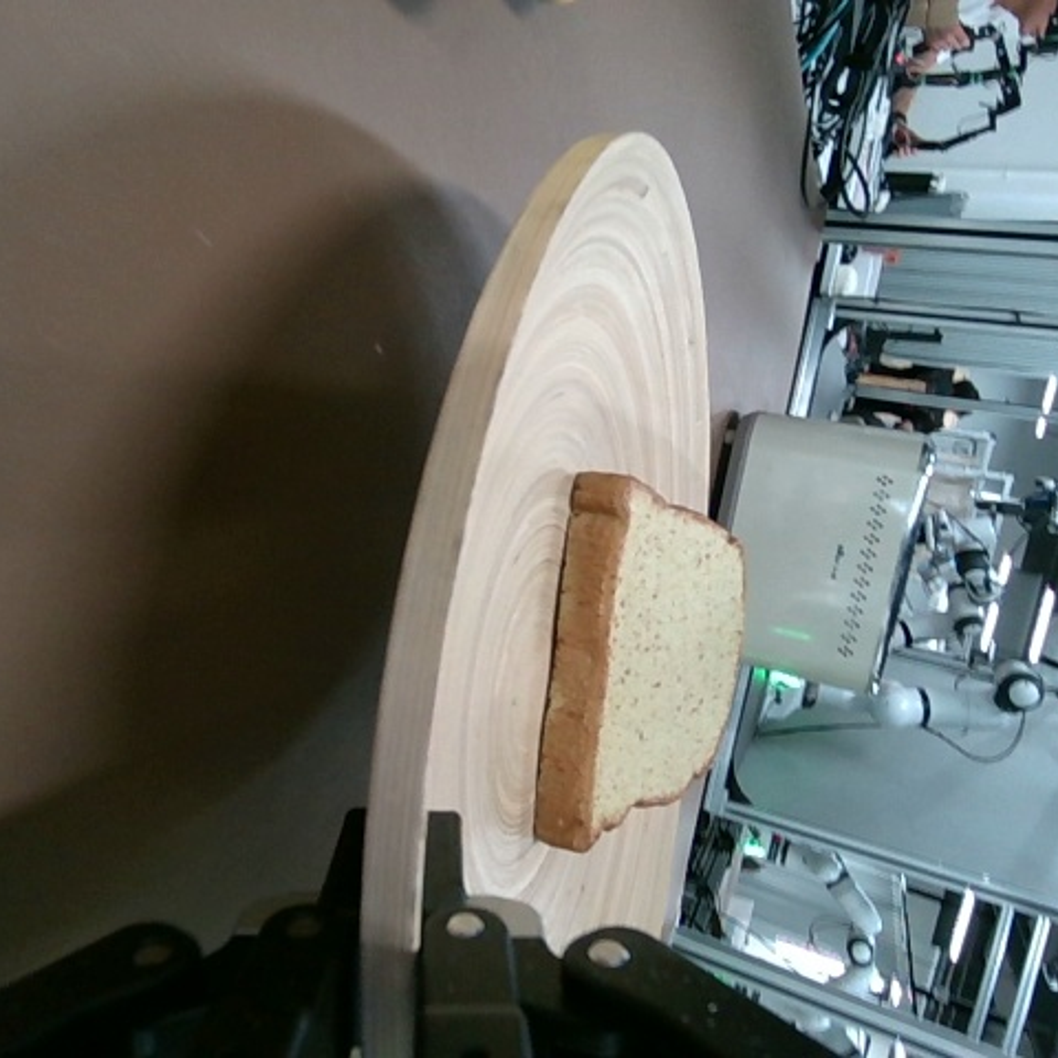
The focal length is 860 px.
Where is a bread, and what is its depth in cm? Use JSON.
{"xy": [649, 640], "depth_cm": 26.1}
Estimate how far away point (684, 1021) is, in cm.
9.6
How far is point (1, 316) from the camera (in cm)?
12.8
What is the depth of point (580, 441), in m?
0.244
